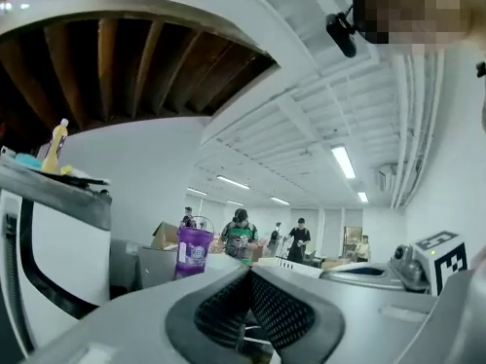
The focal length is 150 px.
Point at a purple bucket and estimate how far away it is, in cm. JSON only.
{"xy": [193, 247], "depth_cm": 58.3}
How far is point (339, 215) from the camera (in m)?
4.437
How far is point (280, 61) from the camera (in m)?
0.945
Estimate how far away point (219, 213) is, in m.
5.784
